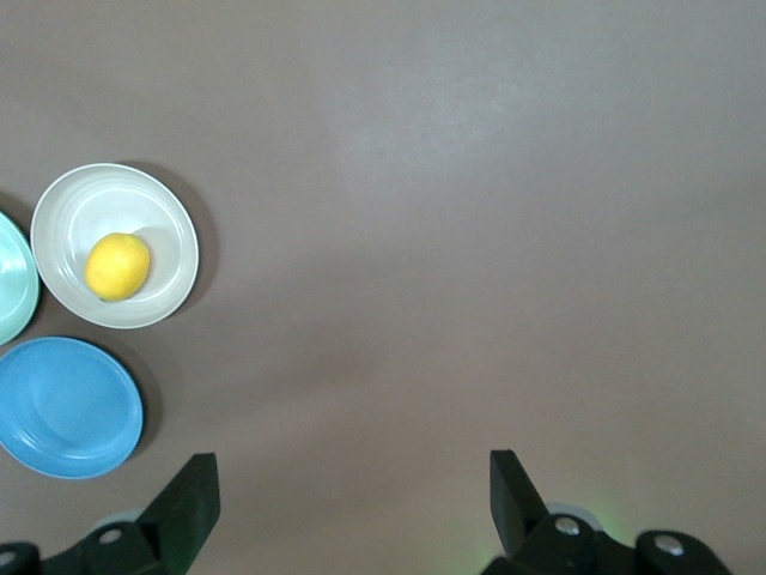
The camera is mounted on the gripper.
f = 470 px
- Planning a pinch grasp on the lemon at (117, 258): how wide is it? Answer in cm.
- about 7.6 centimeters
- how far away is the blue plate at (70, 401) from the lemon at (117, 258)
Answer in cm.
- about 24.0 centimeters
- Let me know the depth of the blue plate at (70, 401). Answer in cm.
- about 60.8 centimeters
